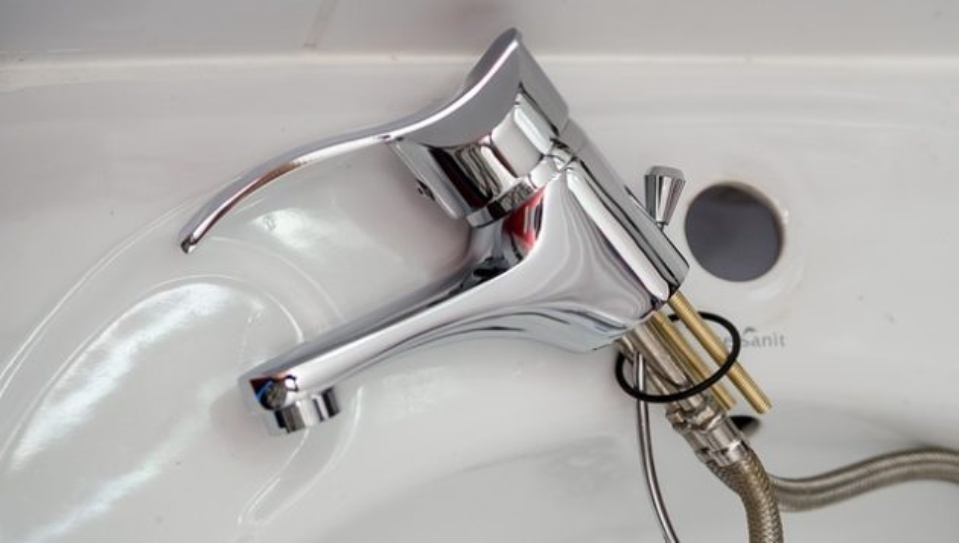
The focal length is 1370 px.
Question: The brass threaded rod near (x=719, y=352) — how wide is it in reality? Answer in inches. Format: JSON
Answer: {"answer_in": 0.2}

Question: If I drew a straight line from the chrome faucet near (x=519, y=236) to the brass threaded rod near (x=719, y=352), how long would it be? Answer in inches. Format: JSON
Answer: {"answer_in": 3.5}

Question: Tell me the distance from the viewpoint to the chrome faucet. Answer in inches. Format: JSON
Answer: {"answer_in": 17.9}

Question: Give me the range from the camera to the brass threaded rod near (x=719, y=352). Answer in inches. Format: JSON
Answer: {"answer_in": 19.3}

